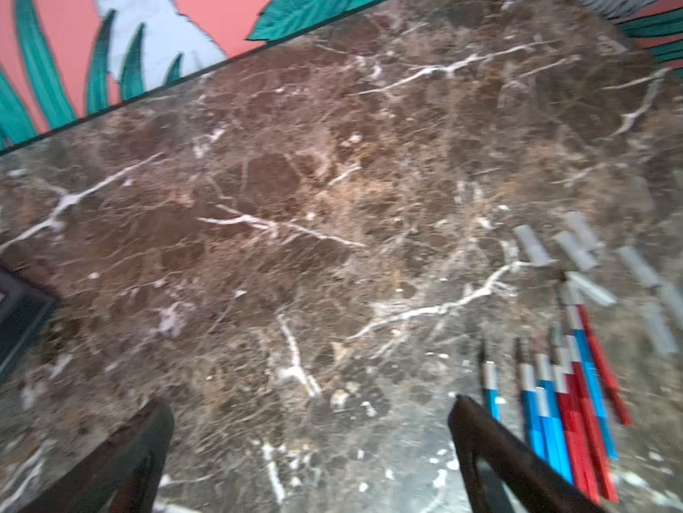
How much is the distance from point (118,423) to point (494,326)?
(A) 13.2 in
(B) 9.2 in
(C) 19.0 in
A
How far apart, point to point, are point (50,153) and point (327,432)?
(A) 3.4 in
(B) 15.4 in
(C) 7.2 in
B
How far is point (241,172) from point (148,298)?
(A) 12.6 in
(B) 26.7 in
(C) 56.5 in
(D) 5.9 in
D
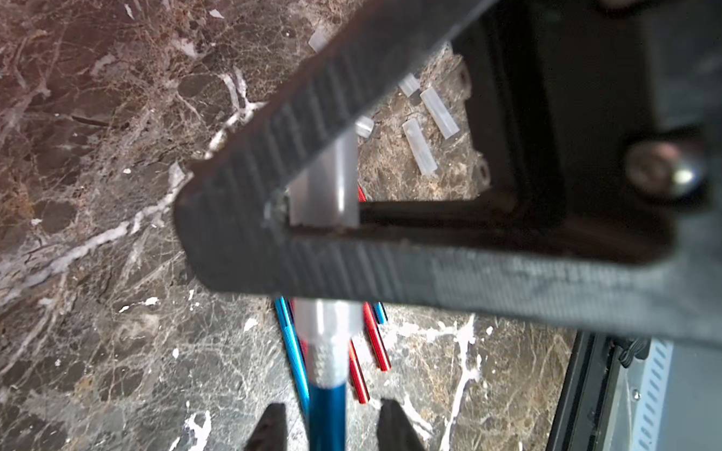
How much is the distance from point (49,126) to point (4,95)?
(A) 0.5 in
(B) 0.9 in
B
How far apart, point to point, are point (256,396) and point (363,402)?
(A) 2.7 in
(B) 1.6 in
A
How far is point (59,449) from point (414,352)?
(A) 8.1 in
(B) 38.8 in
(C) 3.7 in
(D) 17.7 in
A
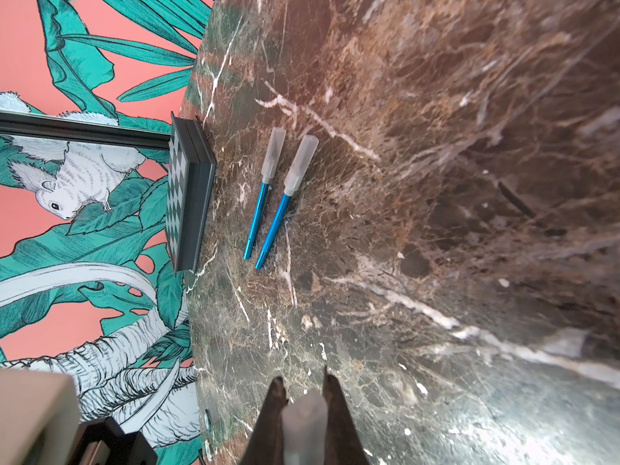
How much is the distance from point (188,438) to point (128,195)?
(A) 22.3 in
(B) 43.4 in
A
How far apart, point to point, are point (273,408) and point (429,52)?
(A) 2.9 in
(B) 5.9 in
B
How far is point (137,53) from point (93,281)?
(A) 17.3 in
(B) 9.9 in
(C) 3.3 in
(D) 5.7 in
A
